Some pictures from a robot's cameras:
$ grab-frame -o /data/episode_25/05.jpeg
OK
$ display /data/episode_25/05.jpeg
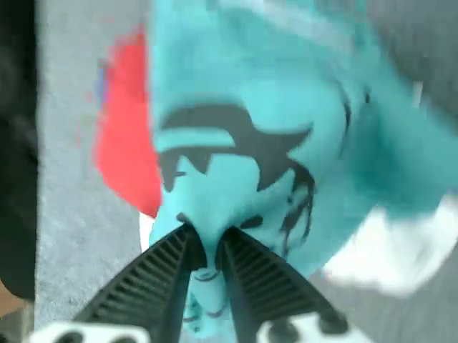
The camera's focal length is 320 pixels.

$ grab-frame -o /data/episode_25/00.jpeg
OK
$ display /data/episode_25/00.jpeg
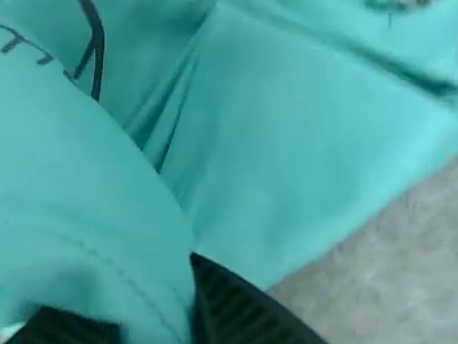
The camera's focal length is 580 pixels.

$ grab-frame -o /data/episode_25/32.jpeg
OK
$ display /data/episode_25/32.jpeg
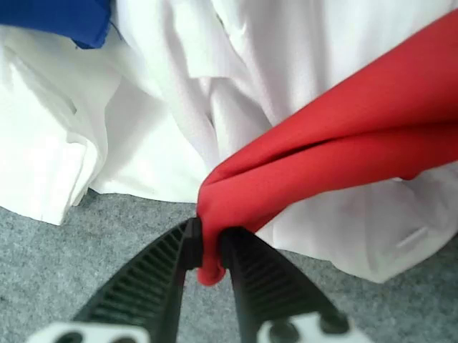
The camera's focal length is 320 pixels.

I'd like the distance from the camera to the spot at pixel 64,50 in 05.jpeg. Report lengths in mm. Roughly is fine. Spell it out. Three hundred fifty-two millimetres
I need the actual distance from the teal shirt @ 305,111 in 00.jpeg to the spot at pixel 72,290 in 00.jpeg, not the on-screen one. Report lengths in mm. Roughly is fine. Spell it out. One hundred eleven millimetres
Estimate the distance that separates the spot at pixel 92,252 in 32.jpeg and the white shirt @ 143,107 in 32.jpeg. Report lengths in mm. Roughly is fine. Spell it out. Ninety-eight millimetres
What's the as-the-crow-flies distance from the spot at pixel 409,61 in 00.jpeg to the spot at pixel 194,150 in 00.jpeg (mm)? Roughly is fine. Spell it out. Seventy-six millimetres
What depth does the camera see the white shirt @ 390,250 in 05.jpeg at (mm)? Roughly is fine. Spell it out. Two hundred thirty-one millimetres
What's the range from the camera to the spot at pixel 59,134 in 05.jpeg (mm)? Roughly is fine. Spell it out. Three hundred sixty-three millimetres
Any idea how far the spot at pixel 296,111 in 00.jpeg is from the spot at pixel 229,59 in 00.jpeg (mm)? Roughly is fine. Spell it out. Twenty-eight millimetres
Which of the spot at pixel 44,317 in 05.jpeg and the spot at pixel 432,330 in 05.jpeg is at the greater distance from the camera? The spot at pixel 44,317 in 05.jpeg
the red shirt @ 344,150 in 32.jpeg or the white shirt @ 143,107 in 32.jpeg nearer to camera The red shirt
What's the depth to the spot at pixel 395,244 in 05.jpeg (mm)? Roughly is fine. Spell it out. Two hundred thirty-two millimetres
